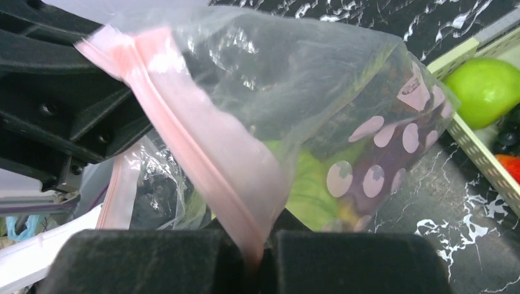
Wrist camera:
[request] fingertips to the basket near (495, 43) under 800 millimeters?
[reply] yes
